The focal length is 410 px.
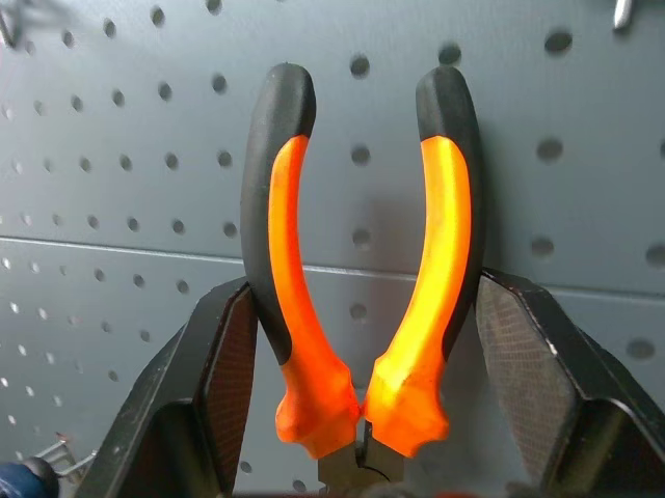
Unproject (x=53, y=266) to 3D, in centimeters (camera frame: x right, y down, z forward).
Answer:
(-13.7, 0.9, 20.4)

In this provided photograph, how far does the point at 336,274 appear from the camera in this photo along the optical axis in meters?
0.145

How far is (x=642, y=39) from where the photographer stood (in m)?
0.101

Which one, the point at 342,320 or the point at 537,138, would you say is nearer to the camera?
the point at 537,138

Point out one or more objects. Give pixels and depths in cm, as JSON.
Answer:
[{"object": "small pliers", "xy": [434, 259], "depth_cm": 9.0}]

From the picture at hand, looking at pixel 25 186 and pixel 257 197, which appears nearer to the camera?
pixel 257 197

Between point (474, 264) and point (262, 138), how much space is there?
5.3cm

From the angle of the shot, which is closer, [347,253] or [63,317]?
[347,253]

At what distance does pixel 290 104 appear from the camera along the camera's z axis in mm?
86

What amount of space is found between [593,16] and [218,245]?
138 millimetres

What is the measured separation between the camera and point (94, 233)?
7.47 inches

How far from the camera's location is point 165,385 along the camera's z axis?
2.48 inches

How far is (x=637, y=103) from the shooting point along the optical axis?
104 mm

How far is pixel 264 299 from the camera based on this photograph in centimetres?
8.7

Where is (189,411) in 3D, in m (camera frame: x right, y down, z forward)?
(-0.020, 0.024, 0.061)

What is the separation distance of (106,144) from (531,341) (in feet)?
0.583

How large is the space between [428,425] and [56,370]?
0.705 ft

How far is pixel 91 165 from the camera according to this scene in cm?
18.2
